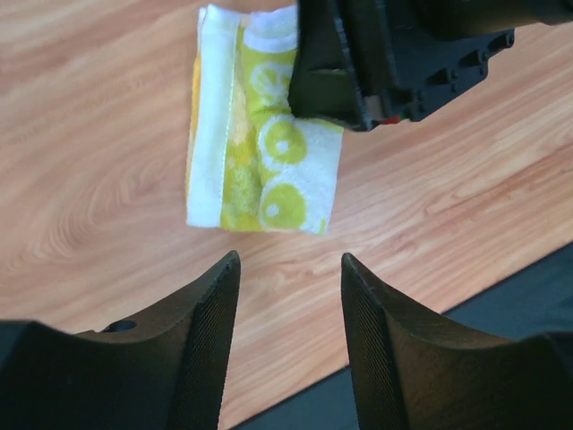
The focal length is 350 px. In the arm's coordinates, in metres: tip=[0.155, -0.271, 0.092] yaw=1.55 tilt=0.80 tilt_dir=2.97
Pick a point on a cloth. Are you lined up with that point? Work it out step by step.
Cloth: at (263, 165)
Going straight down, the gripper lands at: (271, 239)
Error right in the picture: about -0.008 m
Error up in the picture: about 0.046 m
Picture right, in the arm's axes = (cos(yaw), sin(yaw)) = (cos(1.55), sin(1.55)) = (0.021, 1.000)
Picture up, in the arm's axes = (-sin(yaw), cos(yaw)) = (-1.000, 0.021)
Move = error right * picture right + error up * picture up = -0.008 * (0.021, 1.000) + 0.046 * (-1.000, 0.021) = (-0.046, -0.007) m
Target = tip + move = (0.155, -0.271) + (-0.046, -0.007) = (0.109, -0.278) m
Length of the move = sqrt((-0.046)^2 + (-0.007)^2) = 0.047 m
Lined up (within 0.02 m)? 0.047 >= 0.02, so no
